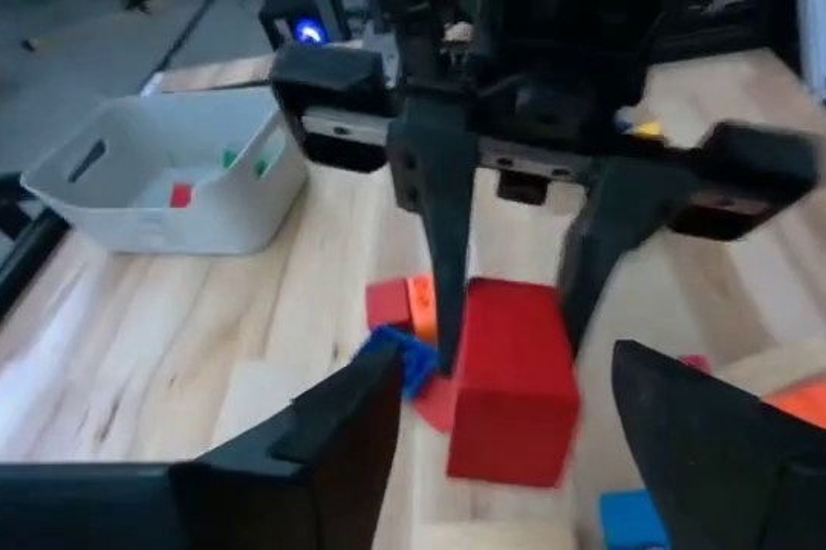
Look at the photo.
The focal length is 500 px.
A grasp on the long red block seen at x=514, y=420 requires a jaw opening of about 2.8 cm.
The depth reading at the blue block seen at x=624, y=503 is 23.9 cm.
